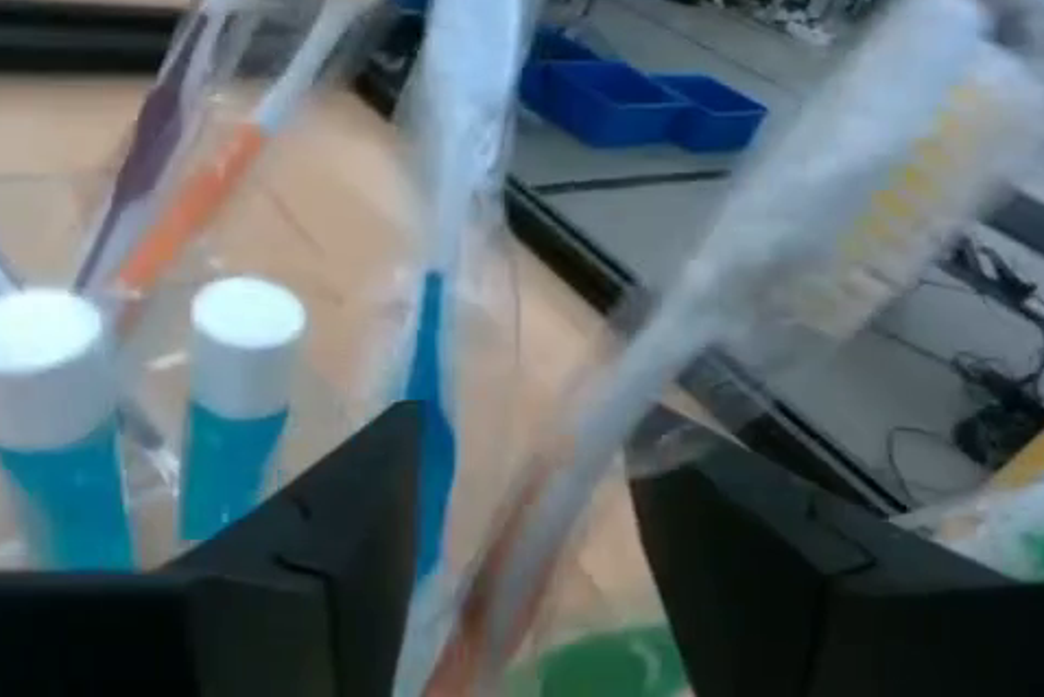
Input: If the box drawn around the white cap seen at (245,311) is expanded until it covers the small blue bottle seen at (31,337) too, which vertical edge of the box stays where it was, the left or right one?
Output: right
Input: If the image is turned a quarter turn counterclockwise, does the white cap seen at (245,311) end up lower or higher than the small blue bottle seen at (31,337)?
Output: higher
